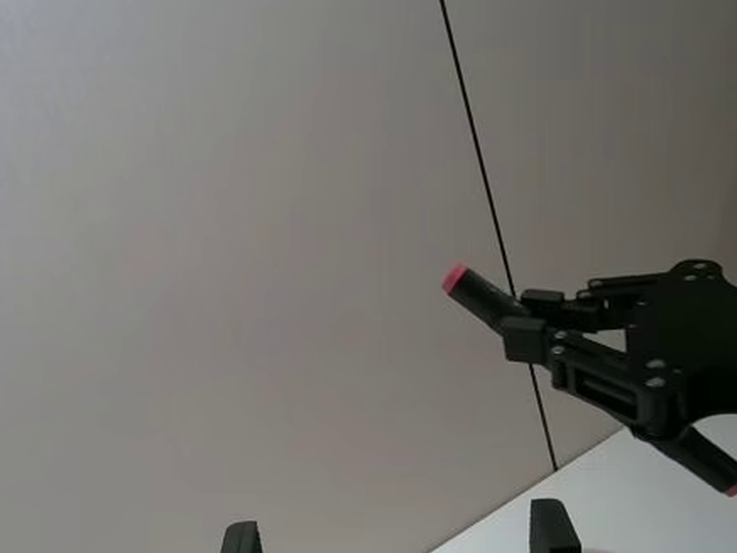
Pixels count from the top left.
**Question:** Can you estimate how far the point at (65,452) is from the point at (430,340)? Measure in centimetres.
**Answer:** The distance is about 28.4 centimeters.

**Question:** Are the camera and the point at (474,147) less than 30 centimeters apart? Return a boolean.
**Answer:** False

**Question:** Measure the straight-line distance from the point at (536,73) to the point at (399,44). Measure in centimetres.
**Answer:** Roughly 13.5 centimeters in a straight line.

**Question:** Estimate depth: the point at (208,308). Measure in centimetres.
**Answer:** I'd estimate 46.1 centimeters.

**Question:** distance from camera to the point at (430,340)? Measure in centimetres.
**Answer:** About 54.9 centimeters.

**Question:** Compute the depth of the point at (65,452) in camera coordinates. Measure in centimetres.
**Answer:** Around 42.1 centimeters.

